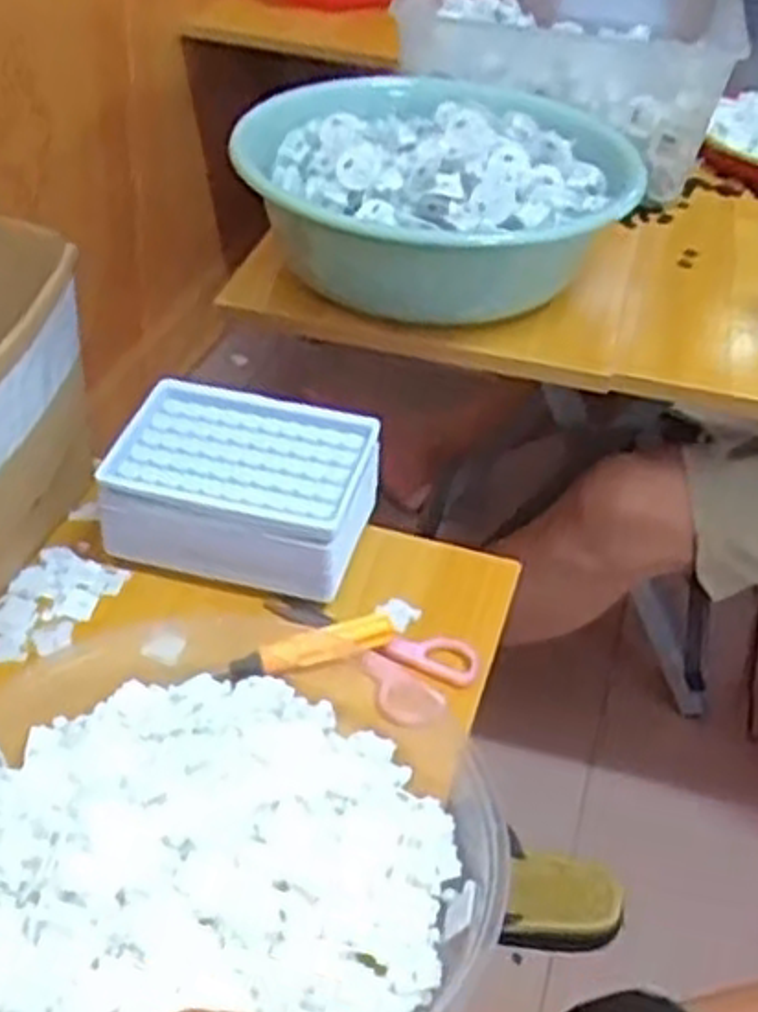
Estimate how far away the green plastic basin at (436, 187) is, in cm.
86.7
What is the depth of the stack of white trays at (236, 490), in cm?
63.0
